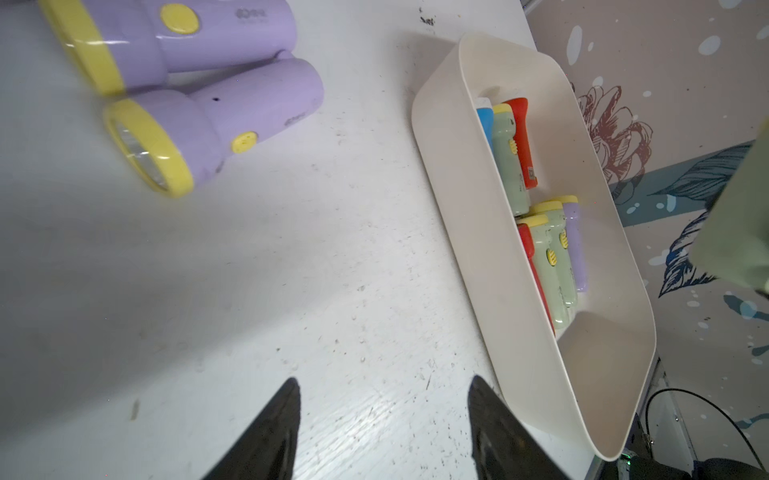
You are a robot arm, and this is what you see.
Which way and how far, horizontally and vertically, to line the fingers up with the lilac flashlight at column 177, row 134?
Left 9.6 cm, then up 7.0 cm.
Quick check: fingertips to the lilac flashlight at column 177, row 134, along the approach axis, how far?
7.0 cm.
